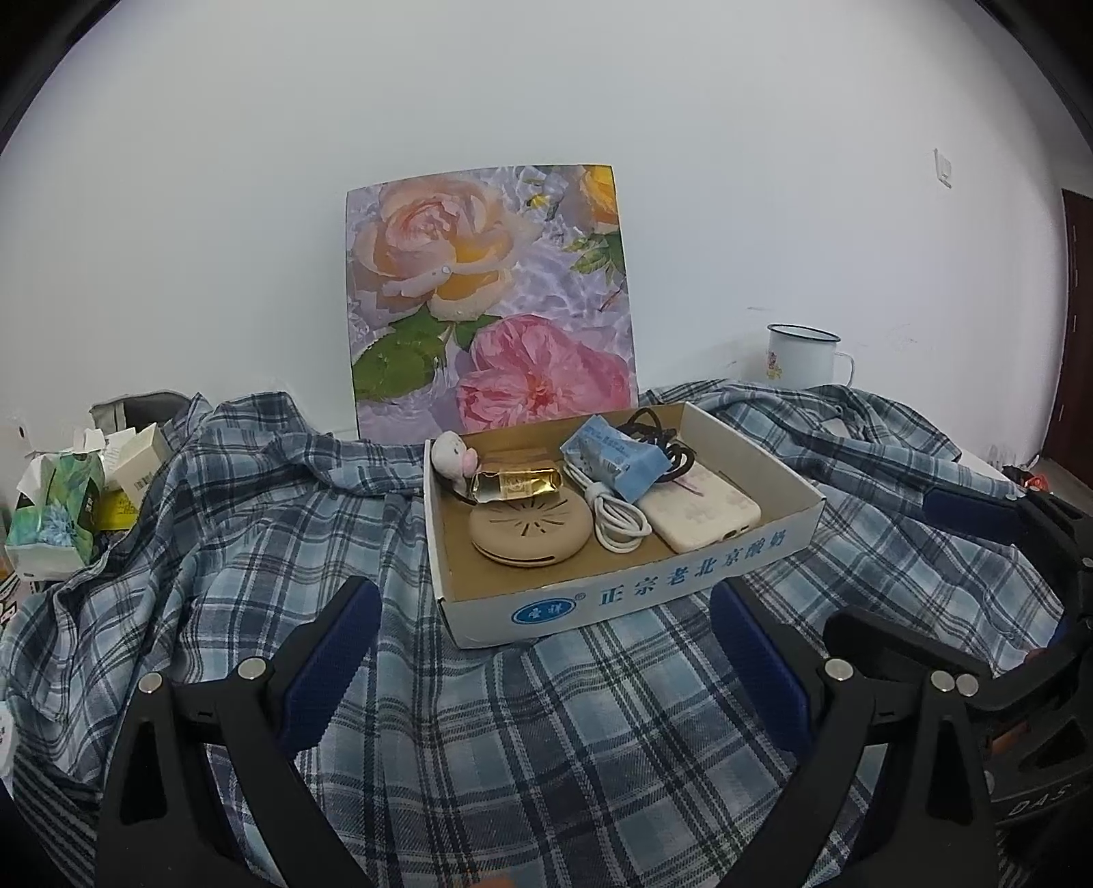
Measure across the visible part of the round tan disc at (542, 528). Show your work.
Actual span ≈ 7.7 cm
Edge pixels: (473, 543), (592, 519)
Span in pixels = √((592 - 473)² + (543 - 519)²) = 121 px
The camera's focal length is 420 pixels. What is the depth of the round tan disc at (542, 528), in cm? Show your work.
Distance from the camera = focal length × actual span / span in pixels = 420 × 7.7 / 121 = 26.7 cm
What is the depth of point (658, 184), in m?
0.450
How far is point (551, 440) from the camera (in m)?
0.359
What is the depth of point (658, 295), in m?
0.517
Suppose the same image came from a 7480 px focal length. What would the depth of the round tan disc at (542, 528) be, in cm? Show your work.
Distance from the camera = focal length × actual span / span in pixels = 7480 × 7.7 / 121 = 476.0 cm
